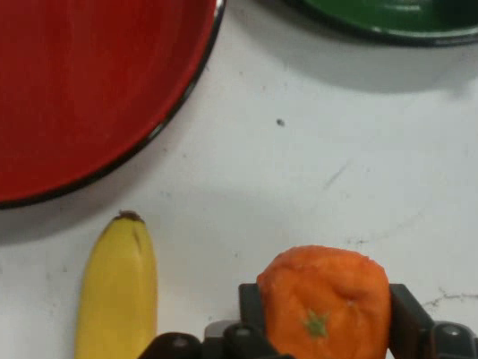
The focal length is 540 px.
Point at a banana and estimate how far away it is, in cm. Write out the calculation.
Position in the image: (117, 311)
Edge pixels: (79, 314), (155, 322)
Apparent size = √((155 − 79)² + (322 − 314)²) = 76 px
Physical size ≈ 3.6 cm
Depth = focal length × physical size ÷ apparent size = 540 × 3.6 ÷ 76 = 25.6 cm
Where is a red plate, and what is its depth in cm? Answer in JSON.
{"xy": [62, 87], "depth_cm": 29.7}
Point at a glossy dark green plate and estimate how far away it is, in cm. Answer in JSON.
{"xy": [425, 22], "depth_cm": 27.6}
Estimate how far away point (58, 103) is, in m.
0.296
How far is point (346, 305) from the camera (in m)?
0.162
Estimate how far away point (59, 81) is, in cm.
29.8
